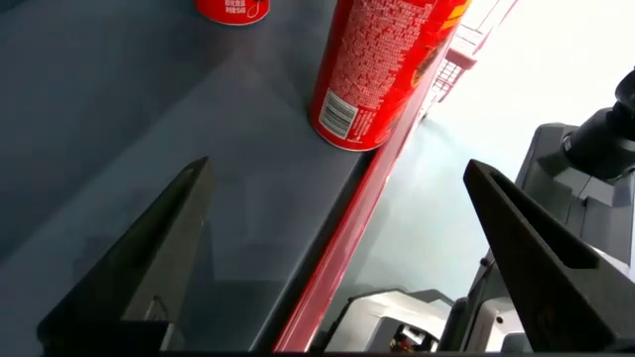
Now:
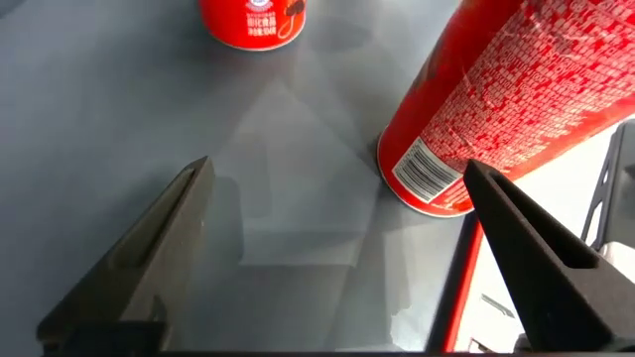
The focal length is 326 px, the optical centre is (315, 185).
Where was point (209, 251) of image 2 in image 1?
[186, 142]
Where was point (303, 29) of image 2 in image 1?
[266, 14]
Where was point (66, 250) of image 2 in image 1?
[88, 132]
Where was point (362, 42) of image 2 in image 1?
[310, 28]
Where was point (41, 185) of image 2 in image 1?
[72, 94]
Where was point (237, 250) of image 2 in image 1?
[205, 143]
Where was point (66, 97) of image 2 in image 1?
[93, 43]
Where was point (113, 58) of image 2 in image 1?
[128, 21]
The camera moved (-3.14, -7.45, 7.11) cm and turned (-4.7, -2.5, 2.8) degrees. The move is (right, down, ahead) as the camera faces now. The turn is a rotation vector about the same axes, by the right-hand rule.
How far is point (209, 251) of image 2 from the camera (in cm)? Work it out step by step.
Match in image 1: (186, 142)
Lens distortion: small
Corrected for the turn = (186, 142) rotated by (4.7, 2.5, -2.8) degrees = (198, 121)
Shift in y = 121 - 251 = -130 px
Pixels from centre = 121 - 185 = -64 px
Depth = (focal length * move down - pixels from centre * move ahead) / shift = (326 * (-7.45) - (-64) * 7.11) / (-130) = (-2428.7 - (-455.04)) / (-130) = -1973.66 / (-130) = 15.2 cm
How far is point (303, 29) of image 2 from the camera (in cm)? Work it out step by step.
Match in image 1: (266, 14)
Lens distortion: small
Corrected for the turn = (266, 14) rotated by (4.7, 2.5, -2.8) degrees = (269, -18)
Shift in y = -18 - 29 = -47 px
Pixels from centre = -18 - 185 = -203 px
Depth = (focal length * move down - pixels from centre * move ahead) / shift = (326 * (-7.45) - (-203) * 7.11) / (-47) = (-2428.7 - (-1443.33)) / (-47) = -985.37 / (-47) = 21.0 cm
